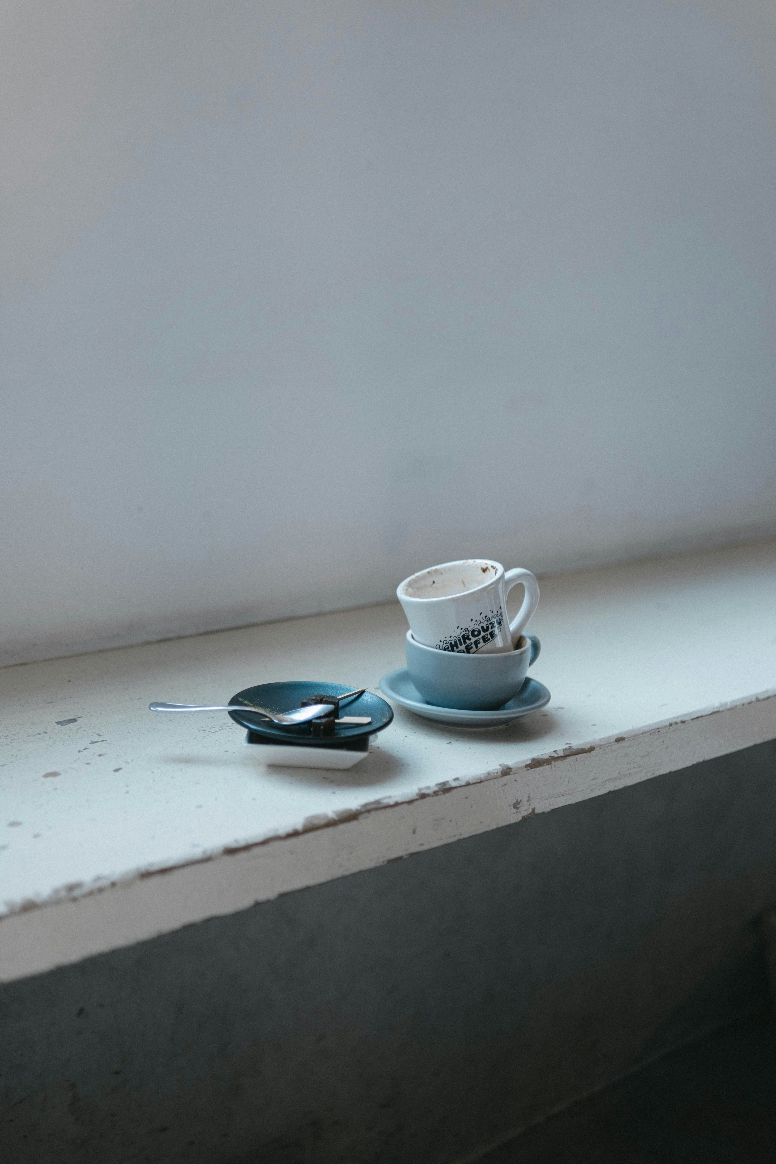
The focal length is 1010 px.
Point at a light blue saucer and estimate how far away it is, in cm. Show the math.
Pixel: (460, 717)
Edge pixels: (383, 694), (545, 707)
Size in the image = √((545 - 383)² + (707 - 694)²) = 163 px
Actual size ≈ 14.4 cm
Depth = focal length · actual size / size in the image = 1010 · 14.4 / 163 = 89.2 cm
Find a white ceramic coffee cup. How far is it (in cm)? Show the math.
Pixel: (467, 605)
Edge pixels: (403, 606), (536, 604)
Size in the image = √((536 - 403)² + (606 - 604)²) = 133 px
Actual size ≈ 11.6 cm
Depth = focal length · actual size / size in the image = 1010 · 11.6 / 133 = 88.1 cm
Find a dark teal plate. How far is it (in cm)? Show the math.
Pixel: (304, 731)
Edge pixels: (230, 711), (392, 718)
Size in the image = √((392 - 230)² + (718 - 711)²) = 162 px
Actual size ≈ 13.7 cm
Depth = focal length · actual size / size in the image = 1010 · 13.7 / 162 = 85.4 cm
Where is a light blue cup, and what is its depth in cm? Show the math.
Pixel: (470, 674)
Edge pixels: (410, 676), (527, 672)
Size in the image = √((527 - 410)² + (676 - 672)²) = 117 px
Actual size ≈ 10.1 cm
Depth = focal length · actual size / size in the image = 1010 · 10.1 / 117 = 87.2 cm
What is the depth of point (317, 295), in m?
1.192
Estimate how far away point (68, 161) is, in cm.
102.9
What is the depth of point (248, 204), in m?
1.132
